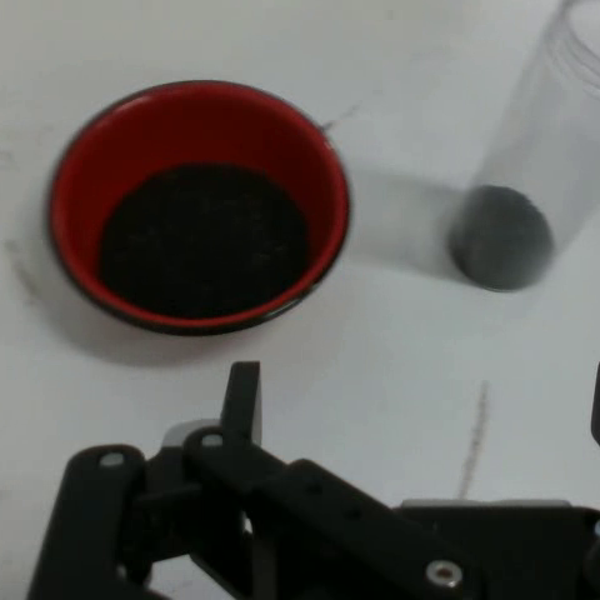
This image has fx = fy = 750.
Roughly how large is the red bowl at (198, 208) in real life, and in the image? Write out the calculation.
True size ~ 15.0 cm
Opposite edges: (50, 208), (349, 208)
Size in the image = 349 - 50 = 299 px
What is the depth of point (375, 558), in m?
0.098
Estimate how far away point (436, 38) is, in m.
0.534
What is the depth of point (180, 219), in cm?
41.3
